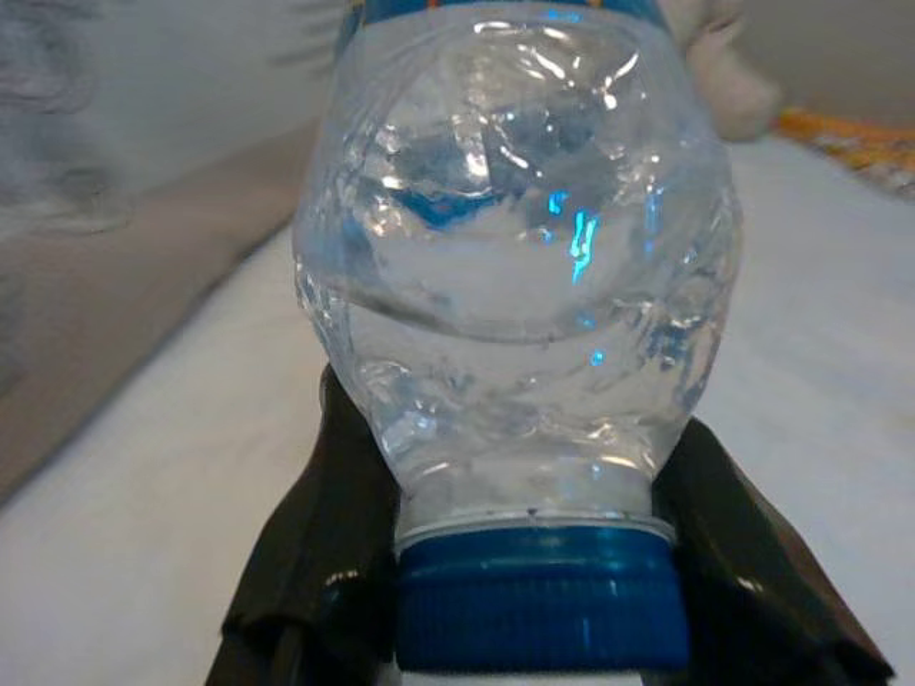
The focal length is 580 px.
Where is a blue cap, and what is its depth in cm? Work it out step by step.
Pixel: (478, 579)
Opposite edges: (398, 602), (680, 597)
Size in the image = √((680 - 398)² + (602 - 597)²) = 282 px
True size ≈ 3.0 cm
Depth = focal length × true size / size in the image = 580 × 3.0 / 282 = 6.2 cm
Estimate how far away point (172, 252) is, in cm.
40.1
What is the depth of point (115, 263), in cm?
35.1
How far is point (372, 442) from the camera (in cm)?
6.9
